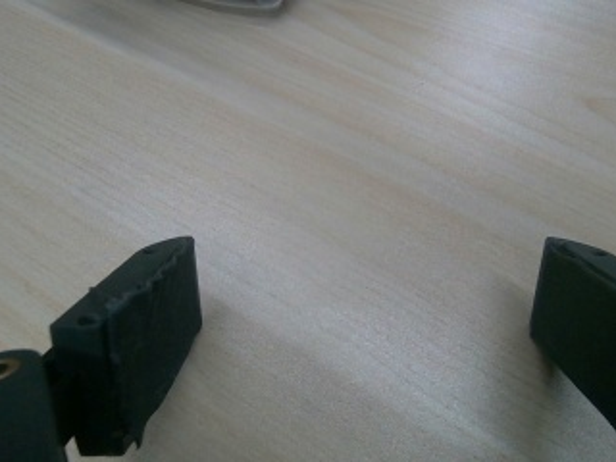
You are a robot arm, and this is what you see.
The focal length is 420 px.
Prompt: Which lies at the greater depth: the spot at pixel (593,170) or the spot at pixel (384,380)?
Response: The spot at pixel (593,170)

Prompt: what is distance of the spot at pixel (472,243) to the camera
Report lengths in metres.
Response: 0.113 m

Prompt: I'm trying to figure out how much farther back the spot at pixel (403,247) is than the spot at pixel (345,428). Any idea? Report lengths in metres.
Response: 0.020 m

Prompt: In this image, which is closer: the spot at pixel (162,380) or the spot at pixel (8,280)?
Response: The spot at pixel (162,380)

